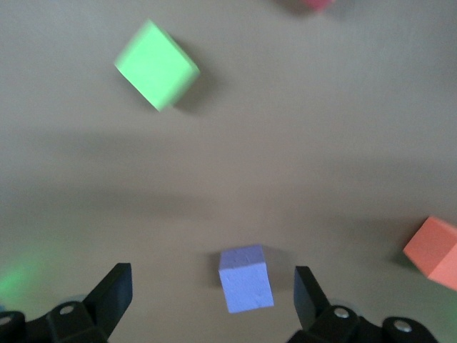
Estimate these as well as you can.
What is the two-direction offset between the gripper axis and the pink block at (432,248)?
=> right 26 cm and down 5 cm
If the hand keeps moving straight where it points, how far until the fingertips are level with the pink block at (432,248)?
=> 18 cm
